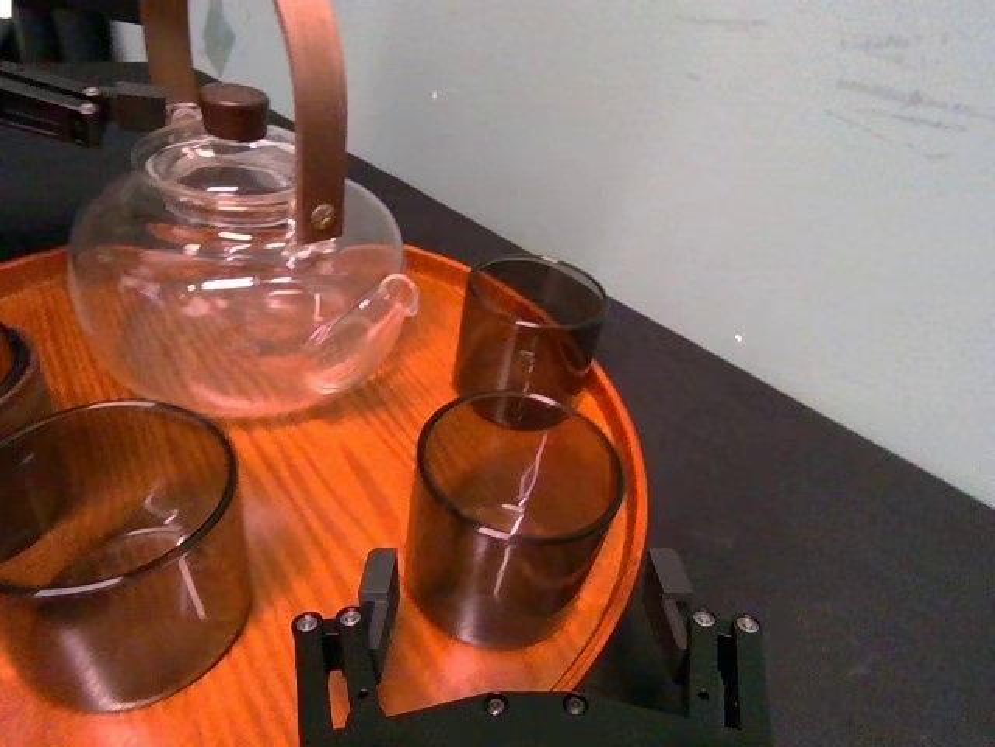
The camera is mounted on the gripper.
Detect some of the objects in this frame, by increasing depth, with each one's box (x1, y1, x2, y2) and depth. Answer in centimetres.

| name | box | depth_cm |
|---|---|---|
| brown glass cup | [0, 400, 250, 711] | 14.0 |
| glass teapot | [70, 0, 418, 417] | 22.9 |
| brown glass cup | [406, 392, 625, 647] | 24.1 |
| round wooden tray | [0, 247, 648, 747] | 24.6 |
| brown glass cup | [454, 255, 608, 405] | 26.2 |

